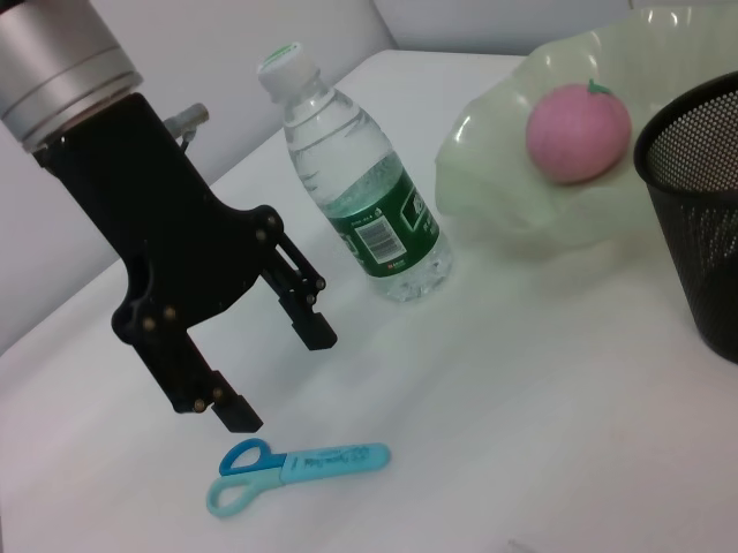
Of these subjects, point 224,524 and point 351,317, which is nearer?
point 224,524

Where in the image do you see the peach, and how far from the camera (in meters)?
[579, 129], 0.436 meters

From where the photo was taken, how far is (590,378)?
35.0cm

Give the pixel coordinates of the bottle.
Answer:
[363, 207]

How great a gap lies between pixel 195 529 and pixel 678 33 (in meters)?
0.437

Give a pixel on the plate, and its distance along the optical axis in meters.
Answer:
[507,196], 0.481 meters

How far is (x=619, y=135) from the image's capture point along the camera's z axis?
442 millimetres

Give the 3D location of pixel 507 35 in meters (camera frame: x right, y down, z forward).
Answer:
(0.128, -0.239, 0.689)

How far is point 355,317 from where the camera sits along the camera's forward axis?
491 mm

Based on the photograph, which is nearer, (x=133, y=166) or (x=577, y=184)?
(x=133, y=166)

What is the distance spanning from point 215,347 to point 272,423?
13.1cm

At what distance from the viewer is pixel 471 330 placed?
0.422 metres

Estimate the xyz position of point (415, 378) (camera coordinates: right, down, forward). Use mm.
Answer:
(23, 60, 414)

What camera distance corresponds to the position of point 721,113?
304mm

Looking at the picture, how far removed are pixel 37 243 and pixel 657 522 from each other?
28.18 inches

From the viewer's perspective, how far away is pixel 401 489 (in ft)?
1.179

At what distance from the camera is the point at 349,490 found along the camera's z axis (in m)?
0.377

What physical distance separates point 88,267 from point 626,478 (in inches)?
27.23

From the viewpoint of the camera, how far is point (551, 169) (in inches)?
17.97

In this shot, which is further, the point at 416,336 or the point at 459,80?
the point at 459,80
